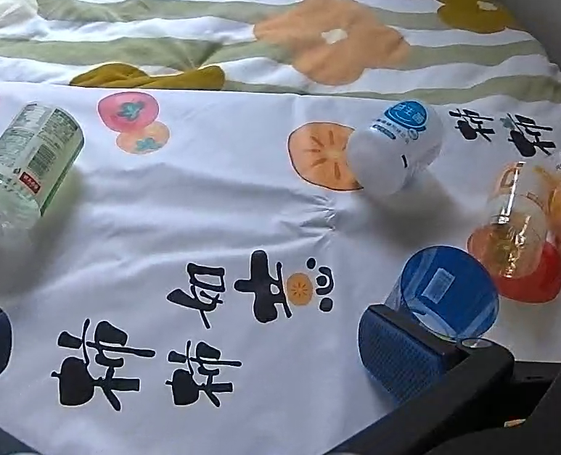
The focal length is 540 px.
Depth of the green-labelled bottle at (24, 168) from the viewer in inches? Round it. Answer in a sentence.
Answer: It's about 14 inches away.
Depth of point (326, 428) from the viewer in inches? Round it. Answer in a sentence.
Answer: It's about 13 inches away.
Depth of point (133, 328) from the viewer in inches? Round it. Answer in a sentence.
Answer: It's about 14 inches away.
